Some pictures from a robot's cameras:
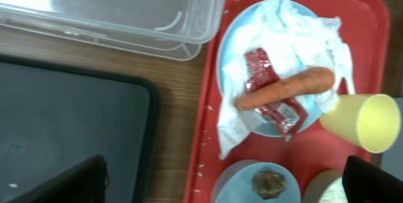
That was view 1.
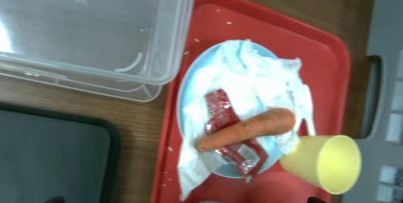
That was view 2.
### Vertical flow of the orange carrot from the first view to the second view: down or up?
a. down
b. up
a. down

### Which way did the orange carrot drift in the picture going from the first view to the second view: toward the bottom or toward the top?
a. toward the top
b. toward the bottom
b. toward the bottom

